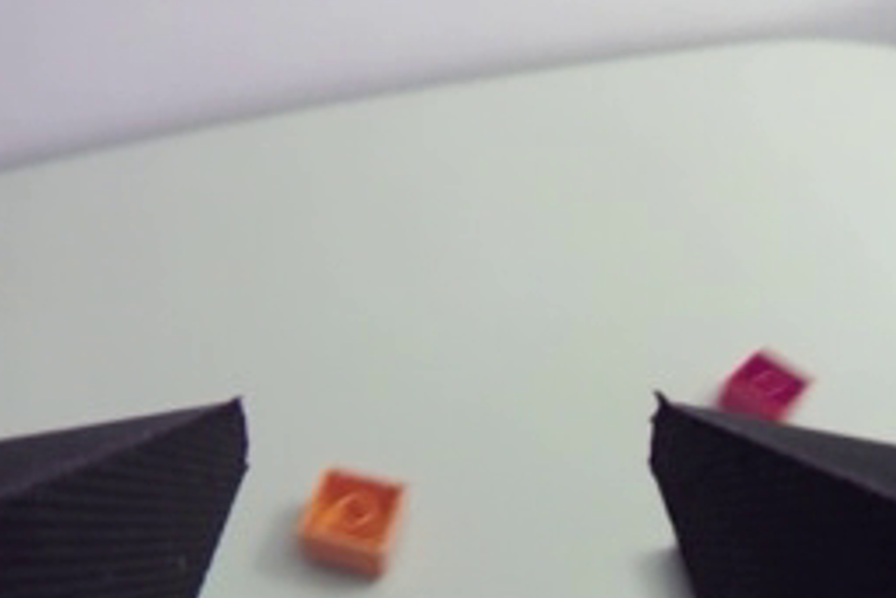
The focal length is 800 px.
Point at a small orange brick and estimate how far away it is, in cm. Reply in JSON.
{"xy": [351, 519], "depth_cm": 27.8}
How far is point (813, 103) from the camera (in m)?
0.632
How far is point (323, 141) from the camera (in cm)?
53.2
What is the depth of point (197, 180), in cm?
48.7
